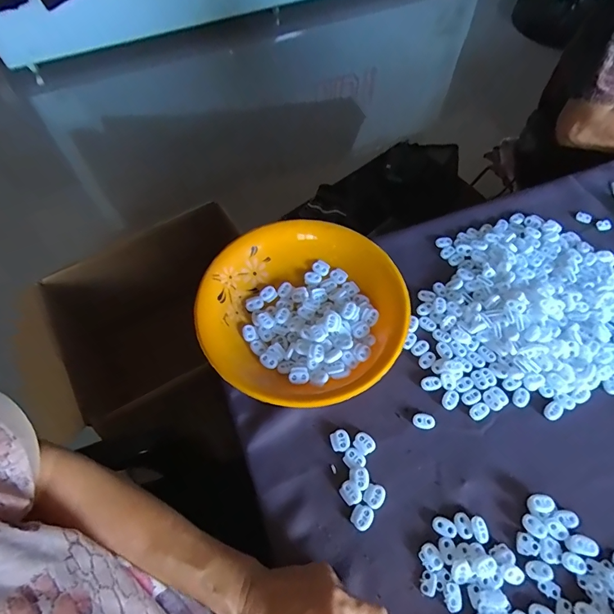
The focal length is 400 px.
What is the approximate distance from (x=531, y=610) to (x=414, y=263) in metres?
0.386

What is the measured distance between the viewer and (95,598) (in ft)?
0.770

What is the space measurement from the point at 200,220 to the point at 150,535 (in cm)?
72.7

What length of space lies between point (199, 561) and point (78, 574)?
0.116m

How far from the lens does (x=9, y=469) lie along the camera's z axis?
0.256 meters

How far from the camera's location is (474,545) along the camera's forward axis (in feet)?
1.237

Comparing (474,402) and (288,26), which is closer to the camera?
(474,402)

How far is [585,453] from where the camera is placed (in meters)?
0.426

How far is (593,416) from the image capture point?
44.4cm

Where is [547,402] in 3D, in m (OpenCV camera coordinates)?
(0.268, 0.107, 0.447)

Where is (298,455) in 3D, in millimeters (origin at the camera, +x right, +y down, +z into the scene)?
(-9, 156, 418)

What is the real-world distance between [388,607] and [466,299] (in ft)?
1.118

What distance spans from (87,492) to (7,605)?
0.153 meters

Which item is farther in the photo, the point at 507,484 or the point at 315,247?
the point at 315,247

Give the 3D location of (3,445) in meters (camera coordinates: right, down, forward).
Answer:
(-0.200, 0.091, 0.259)

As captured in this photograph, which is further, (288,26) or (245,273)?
(288,26)

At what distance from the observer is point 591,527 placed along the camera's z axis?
386 mm

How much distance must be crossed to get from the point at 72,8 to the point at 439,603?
2.904 meters

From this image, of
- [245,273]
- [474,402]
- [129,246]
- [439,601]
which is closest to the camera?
[439,601]

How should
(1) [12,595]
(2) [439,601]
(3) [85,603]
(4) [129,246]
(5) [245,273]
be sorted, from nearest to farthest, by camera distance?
(1) [12,595], (3) [85,603], (2) [439,601], (5) [245,273], (4) [129,246]

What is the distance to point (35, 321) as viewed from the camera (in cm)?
93.7

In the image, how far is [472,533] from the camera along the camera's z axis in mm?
383

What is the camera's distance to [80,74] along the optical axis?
209.1cm
